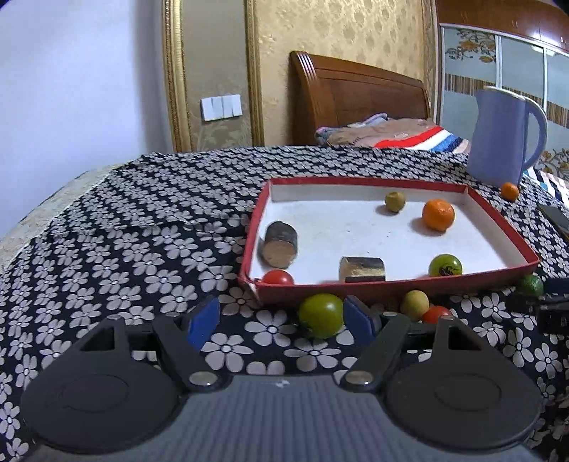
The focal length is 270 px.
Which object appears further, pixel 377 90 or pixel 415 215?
pixel 377 90

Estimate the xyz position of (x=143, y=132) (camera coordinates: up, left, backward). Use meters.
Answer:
(0.396, 0.523, -0.861)

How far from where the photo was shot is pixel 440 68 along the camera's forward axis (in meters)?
2.448

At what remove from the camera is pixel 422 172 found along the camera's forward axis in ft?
1.652

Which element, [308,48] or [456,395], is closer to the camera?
[456,395]

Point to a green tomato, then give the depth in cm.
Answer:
(321,315), 17.9 cm

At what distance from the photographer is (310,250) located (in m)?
0.280

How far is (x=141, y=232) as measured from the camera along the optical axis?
0.328 meters

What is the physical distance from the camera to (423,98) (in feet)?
6.771

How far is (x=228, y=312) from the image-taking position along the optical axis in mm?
212

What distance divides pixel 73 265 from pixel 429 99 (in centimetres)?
318.7

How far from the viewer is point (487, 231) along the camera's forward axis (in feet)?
0.953

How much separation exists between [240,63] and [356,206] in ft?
2.996

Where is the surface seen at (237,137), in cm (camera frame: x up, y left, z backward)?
(41.8, 18.3, -105.4)

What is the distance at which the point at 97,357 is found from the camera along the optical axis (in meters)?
0.059

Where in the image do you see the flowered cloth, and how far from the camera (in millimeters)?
[142,248], 296 millimeters

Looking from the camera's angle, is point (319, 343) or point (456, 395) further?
point (319, 343)

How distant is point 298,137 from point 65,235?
3.820 ft

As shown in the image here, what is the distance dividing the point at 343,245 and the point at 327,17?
1.534m
